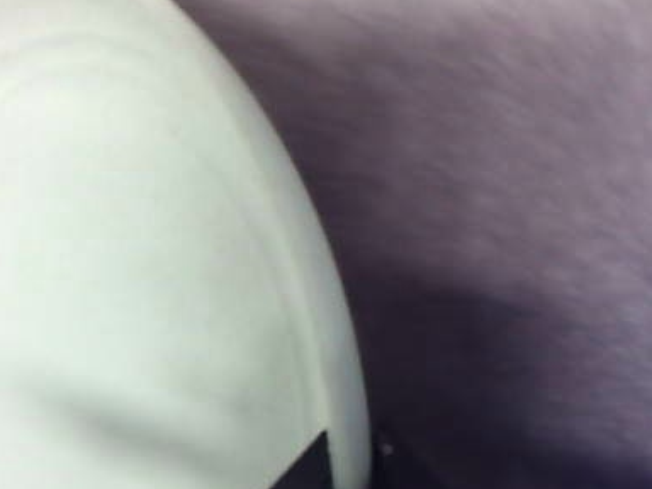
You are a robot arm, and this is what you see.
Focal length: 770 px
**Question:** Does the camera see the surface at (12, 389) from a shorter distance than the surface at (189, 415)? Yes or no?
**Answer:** no

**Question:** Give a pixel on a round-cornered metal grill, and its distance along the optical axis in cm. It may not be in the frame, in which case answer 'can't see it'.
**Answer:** can't see it

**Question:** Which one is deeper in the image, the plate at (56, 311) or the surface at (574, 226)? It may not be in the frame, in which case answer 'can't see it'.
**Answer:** the plate at (56, 311)

